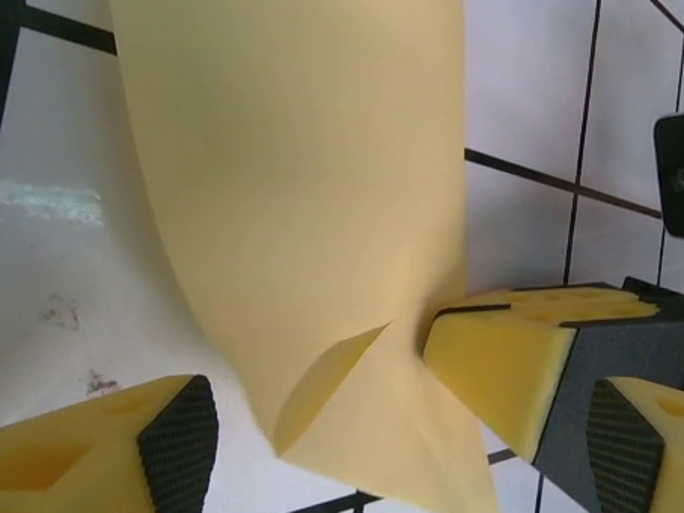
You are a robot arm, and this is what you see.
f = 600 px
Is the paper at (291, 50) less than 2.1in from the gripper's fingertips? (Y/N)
N
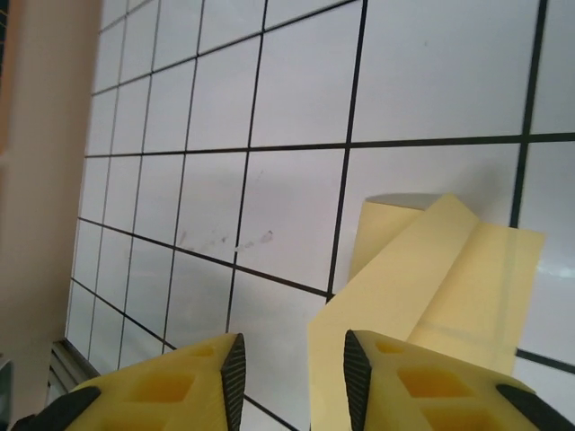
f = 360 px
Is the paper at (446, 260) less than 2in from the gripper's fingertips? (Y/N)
N
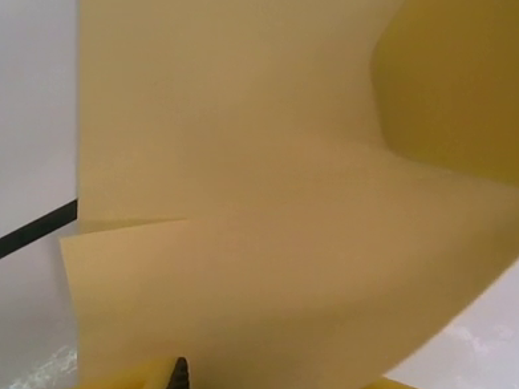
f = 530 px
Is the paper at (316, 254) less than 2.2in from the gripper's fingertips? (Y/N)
Y
